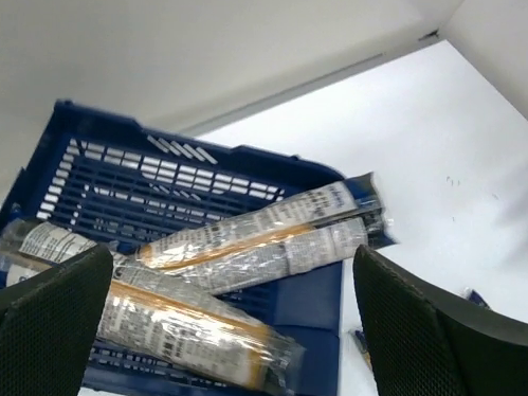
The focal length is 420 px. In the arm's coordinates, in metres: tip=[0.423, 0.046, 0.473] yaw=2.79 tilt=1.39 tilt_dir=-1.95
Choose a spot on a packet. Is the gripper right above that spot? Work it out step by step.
Packet: pixel (160, 317)
Spot straight below the gripper: (196, 349)
Error right in the image ≈ -0.030 m
Error up in the image ≈ 0.023 m
Image right, in the arm's axes = (cos(yaw), sin(yaw)) = (cos(2.79), sin(2.79)) = (-0.939, 0.344)
Image up, in the arm's axes = (-sin(yaw), cos(yaw)) = (-0.344, -0.939)
Move = error right × image right + error up × image up = -0.030 × (-0.939, 0.344) + 0.023 × (-0.344, -0.939) = (0.020, -0.032) m
New position = tip + move = (0.423, 0.046) + (0.020, -0.032) = (0.443, 0.014) m
Length of the move = √(0.020² + (-0.032)²) = 0.038 m
Lined up (within 0.02 m)? 0.038 ≥ 0.02, so no
